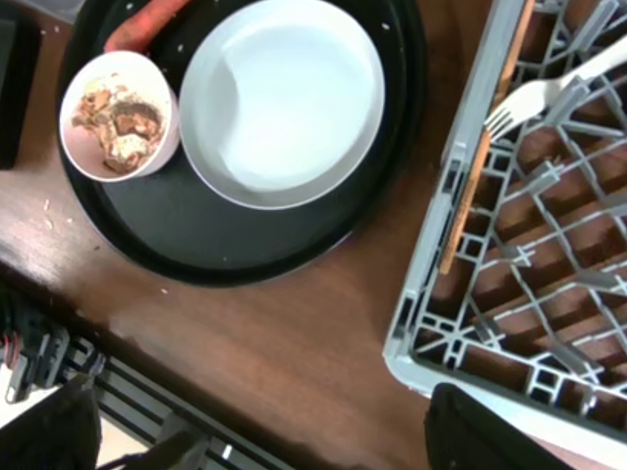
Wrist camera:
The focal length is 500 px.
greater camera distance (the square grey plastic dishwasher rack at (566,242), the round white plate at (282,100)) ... the round white plate
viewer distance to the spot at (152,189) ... 47.2 centimetres
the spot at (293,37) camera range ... 44.3 centimetres
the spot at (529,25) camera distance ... 39.6 centimetres
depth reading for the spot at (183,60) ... 47.1 centimetres
